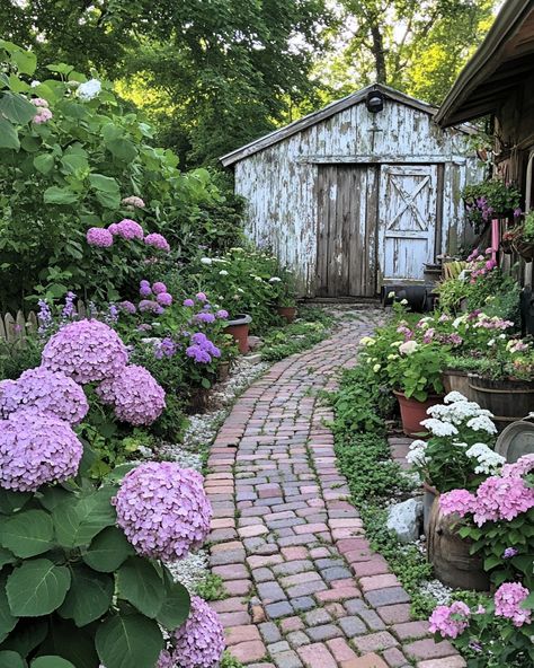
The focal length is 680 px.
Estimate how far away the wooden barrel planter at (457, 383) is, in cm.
464.1
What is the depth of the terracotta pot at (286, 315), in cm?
1007.8
